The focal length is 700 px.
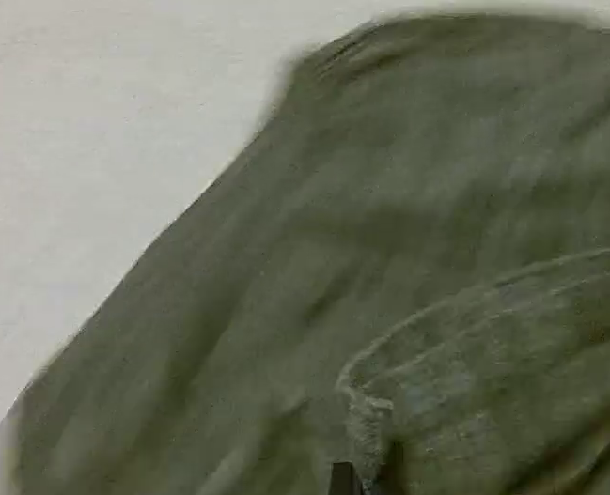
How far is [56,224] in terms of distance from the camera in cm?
35.4

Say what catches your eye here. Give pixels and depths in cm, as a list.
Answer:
- grey garment [567,201]: 26.4 cm

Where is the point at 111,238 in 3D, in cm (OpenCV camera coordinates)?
(-9.4, -0.6, 33.2)

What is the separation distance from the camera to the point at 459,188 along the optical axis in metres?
0.281

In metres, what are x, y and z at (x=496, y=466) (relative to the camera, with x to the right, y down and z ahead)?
(0.059, 0.067, 0.204)

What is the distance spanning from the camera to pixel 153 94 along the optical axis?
0.405 m

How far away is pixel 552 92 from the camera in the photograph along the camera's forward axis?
0.306 metres

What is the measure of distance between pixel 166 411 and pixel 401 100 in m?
0.178

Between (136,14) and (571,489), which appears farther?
(136,14)

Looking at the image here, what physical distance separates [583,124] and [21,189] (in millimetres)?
303

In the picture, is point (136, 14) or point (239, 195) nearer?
point (239, 195)

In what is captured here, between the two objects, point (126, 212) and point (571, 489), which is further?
point (126, 212)

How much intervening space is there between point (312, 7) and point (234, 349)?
248mm

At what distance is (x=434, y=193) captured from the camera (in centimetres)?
28.3

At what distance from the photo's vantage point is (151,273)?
30.6cm

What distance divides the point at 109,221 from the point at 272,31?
0.158 metres

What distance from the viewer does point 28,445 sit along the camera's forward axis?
26.6cm

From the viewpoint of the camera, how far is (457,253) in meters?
0.261
